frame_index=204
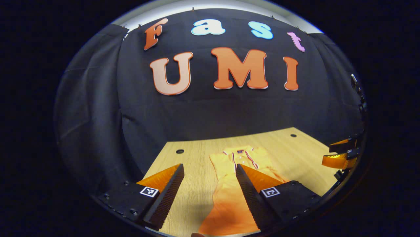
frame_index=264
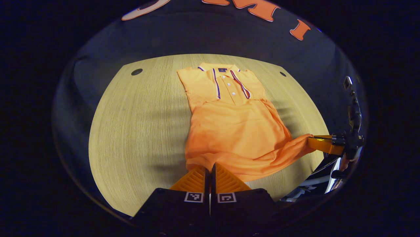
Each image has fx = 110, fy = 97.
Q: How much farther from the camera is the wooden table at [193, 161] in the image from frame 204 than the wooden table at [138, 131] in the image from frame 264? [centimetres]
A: 30.5 cm
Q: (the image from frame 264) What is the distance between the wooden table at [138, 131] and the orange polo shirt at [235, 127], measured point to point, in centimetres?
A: approx. 25.1 cm
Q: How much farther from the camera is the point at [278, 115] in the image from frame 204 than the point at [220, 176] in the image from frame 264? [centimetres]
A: 58.2 cm
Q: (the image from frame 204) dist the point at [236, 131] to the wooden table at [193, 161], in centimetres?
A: approx. 38.6 cm
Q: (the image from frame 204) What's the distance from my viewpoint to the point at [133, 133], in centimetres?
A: approx. 64.3 cm
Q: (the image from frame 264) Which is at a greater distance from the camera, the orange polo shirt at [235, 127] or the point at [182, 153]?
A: the orange polo shirt at [235, 127]
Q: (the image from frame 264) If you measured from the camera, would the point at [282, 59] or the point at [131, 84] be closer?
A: the point at [131, 84]
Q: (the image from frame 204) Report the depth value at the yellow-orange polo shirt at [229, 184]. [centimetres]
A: approx. 34.1 cm
